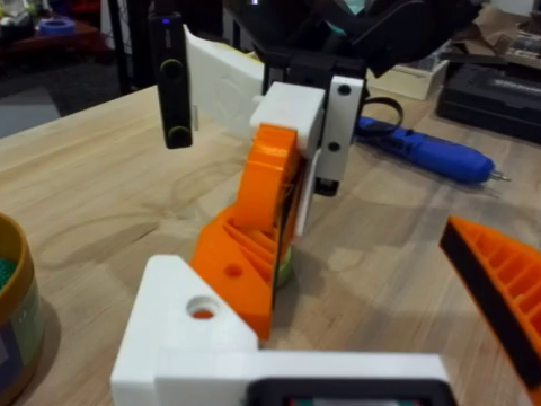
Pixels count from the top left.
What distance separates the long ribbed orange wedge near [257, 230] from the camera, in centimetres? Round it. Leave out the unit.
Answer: 13
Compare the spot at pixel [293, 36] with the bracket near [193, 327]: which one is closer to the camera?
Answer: bracket near [193, 327]
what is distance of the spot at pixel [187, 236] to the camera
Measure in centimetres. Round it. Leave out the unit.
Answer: 42
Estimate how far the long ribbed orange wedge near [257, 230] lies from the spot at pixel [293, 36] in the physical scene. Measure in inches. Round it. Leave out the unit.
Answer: 8
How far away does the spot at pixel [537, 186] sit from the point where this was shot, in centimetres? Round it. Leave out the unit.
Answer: 55
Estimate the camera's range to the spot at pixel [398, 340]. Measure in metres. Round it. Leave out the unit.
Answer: 0.34
